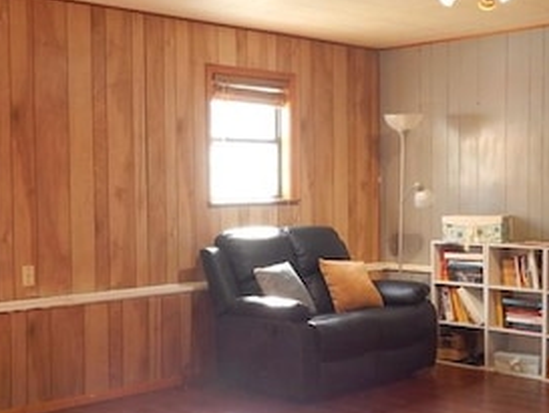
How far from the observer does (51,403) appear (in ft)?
15.7

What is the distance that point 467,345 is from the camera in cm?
632

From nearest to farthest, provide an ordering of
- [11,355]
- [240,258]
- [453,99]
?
[11,355], [240,258], [453,99]

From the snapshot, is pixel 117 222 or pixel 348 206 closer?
pixel 117 222

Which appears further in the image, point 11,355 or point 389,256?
point 389,256

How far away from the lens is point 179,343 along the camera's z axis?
5.52m

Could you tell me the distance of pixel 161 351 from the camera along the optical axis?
17.8ft

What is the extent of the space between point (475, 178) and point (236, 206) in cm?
181

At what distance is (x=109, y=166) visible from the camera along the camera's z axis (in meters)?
5.11

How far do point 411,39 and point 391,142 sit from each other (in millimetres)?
867

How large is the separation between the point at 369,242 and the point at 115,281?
248cm

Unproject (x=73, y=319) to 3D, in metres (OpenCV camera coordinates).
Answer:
(-1.17, 0.65, 4.92)

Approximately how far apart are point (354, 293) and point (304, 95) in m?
1.57

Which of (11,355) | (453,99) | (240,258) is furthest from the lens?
(453,99)

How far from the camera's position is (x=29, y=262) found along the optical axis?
185 inches

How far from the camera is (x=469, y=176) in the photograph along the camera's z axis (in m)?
6.48

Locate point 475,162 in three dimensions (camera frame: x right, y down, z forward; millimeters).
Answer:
(1451, -319, 6445)

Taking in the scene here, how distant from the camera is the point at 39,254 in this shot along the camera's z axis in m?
4.76

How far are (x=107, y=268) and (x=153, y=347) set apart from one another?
24.5 inches

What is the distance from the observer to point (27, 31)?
4.70 metres

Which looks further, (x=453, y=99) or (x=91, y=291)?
(x=453, y=99)

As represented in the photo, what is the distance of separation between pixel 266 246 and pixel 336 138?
1.34 m

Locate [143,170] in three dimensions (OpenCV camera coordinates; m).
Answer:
(-0.81, -0.22, 5.31)
